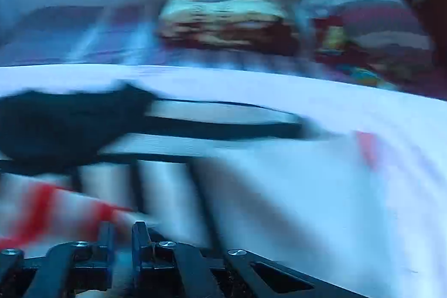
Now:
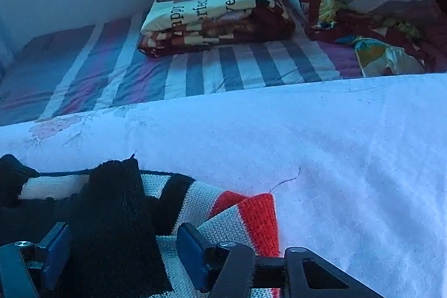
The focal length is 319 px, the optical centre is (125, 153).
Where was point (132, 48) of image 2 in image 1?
[146, 34]
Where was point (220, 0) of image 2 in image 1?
[241, 8]
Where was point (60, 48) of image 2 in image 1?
[68, 21]
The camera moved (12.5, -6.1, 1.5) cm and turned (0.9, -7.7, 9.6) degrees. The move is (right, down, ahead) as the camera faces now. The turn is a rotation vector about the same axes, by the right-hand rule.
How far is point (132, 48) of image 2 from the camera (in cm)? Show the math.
In image 1: (146, 34)
Lens distortion: too large to triangulate
Estimated depth ≈ 111.3 cm
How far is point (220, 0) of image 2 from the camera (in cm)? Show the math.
In image 1: (241, 8)
Lens distortion: too large to triangulate
Estimated depth ≈ 87.3 cm
